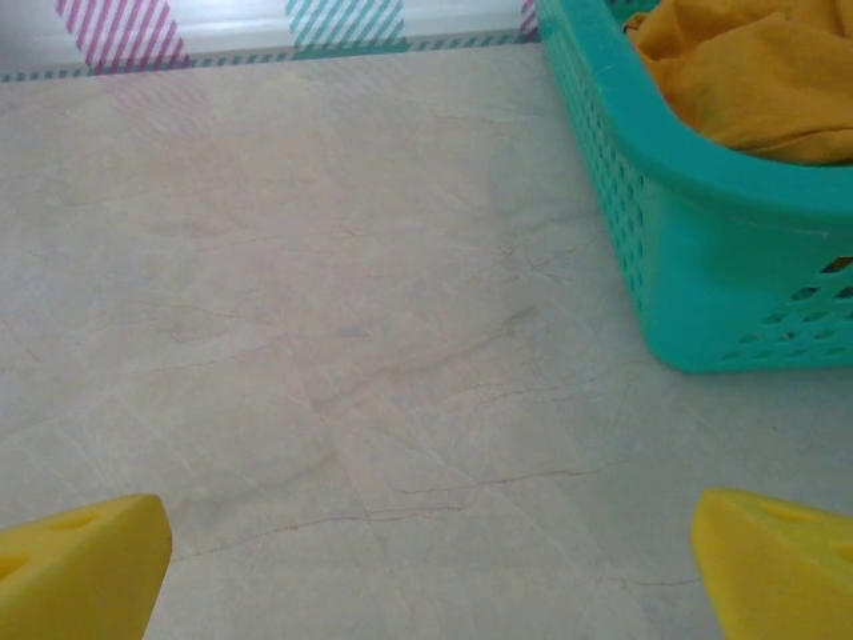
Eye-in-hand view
Input: Give the distance from the end effector fingertips to the yellow cloth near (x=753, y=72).
a: 19.5 centimetres b: 13.8 centimetres c: 6.8 centimetres d: 9.7 centimetres
Output: a: 19.5 centimetres
